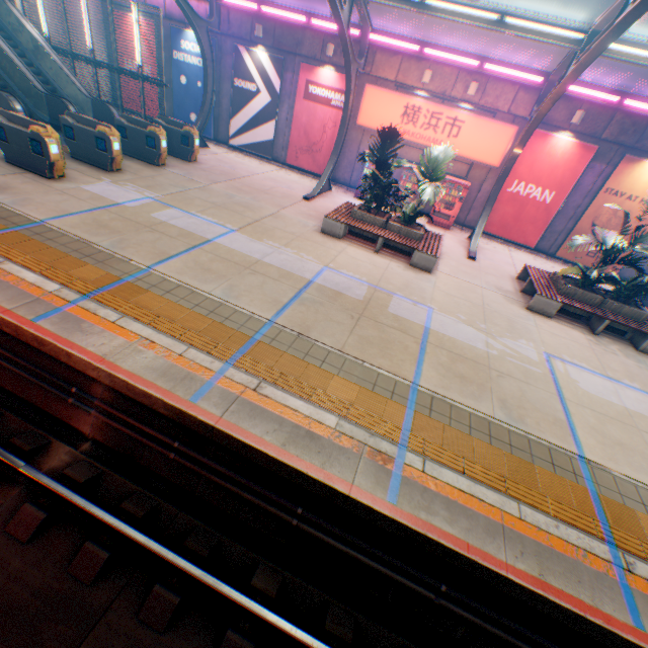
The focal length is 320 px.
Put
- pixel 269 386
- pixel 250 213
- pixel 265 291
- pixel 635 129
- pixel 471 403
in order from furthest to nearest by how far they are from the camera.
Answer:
1. pixel 635 129
2. pixel 250 213
3. pixel 265 291
4. pixel 471 403
5. pixel 269 386

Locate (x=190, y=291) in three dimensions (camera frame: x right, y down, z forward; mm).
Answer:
(-2777, -686, 6758)

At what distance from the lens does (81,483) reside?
14.8ft

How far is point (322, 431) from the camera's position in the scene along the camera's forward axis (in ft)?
15.6

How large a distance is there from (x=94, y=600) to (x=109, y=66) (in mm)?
18914

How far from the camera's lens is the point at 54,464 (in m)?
4.71

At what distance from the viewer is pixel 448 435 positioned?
524 centimetres

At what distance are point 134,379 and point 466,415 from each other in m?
5.43

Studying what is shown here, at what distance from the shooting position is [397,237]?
35.2 feet

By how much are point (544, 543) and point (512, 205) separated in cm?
1440

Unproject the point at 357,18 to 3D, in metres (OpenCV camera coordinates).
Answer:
(1.41, -12.71, 13.49)

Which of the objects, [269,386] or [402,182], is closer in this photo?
[269,386]

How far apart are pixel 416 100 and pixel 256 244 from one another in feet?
34.4

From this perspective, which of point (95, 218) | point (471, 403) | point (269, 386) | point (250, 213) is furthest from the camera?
point (250, 213)

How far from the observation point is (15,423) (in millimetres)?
5039

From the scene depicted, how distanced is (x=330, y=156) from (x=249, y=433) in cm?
1387

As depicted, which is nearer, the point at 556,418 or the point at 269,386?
the point at 269,386

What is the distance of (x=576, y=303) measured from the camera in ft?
31.7

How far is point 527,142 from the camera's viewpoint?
12086 millimetres

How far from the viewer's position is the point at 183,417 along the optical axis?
15.2 feet

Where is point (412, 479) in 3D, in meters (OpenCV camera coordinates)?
(1.23, 2.15, 4.49)

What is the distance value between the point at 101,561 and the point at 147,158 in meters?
13.5
